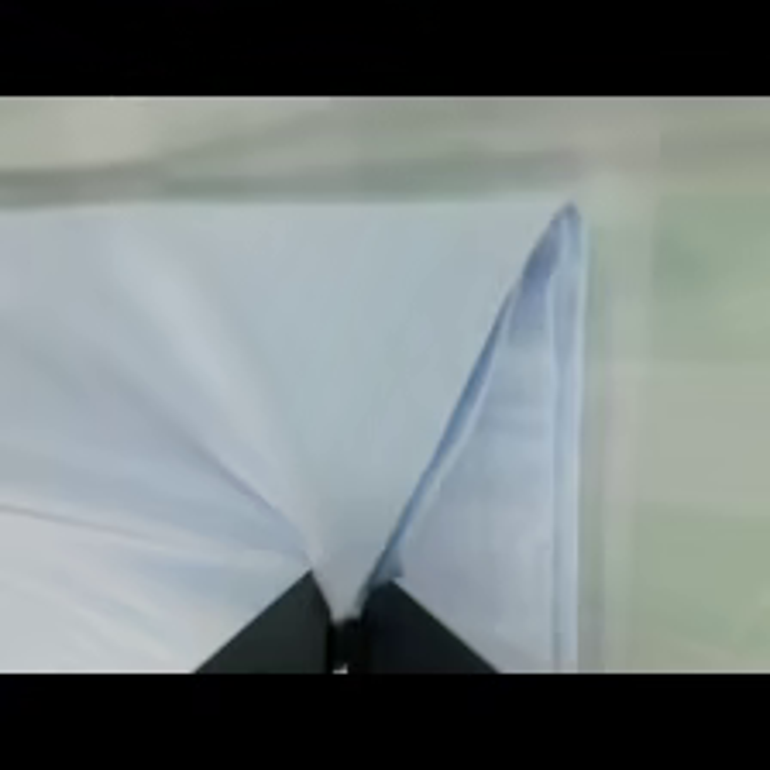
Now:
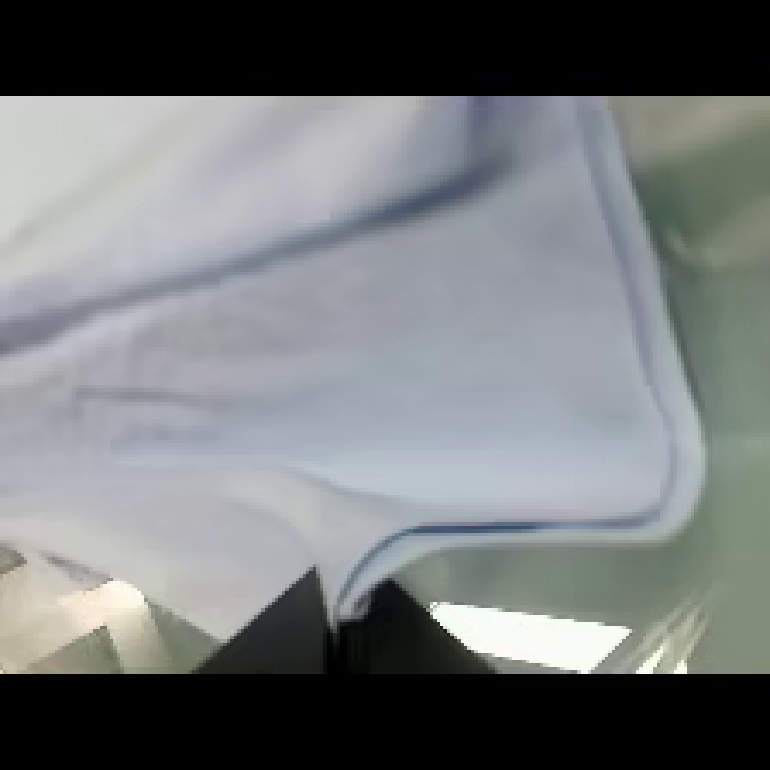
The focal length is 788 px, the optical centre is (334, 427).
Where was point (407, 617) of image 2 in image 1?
on the gripper
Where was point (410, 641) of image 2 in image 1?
on the gripper
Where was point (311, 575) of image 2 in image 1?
on the gripper
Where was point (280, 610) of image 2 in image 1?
on the gripper
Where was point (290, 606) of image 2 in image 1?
on the gripper
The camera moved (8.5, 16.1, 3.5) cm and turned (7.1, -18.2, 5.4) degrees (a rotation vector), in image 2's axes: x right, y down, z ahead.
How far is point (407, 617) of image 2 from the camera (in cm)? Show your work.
Same point in image 1: it moves with the camera, so can't triangulate
Estimated depth ≈ 15.5 cm
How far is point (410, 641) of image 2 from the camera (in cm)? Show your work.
Same point in image 1: it moves with the camera, so can't triangulate
Estimated depth ≈ 14.3 cm
